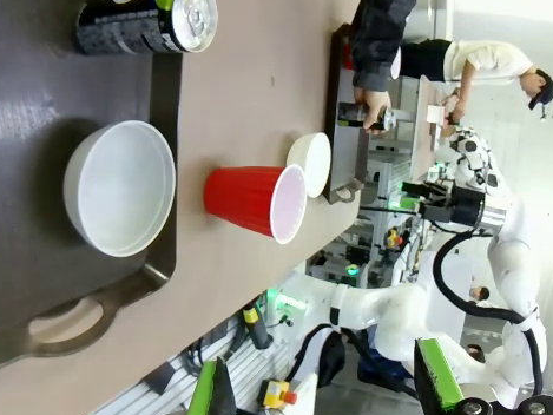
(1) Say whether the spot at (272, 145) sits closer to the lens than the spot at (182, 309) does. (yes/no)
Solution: No.
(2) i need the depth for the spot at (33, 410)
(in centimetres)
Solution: Approximately 32.6 centimetres.
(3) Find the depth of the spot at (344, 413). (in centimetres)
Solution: Approximately 320.1 centimetres.
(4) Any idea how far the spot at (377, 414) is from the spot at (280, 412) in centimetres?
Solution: Approximately 234.0 centimetres.
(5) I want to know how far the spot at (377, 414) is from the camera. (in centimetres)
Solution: Approximately 310.4 centimetres.
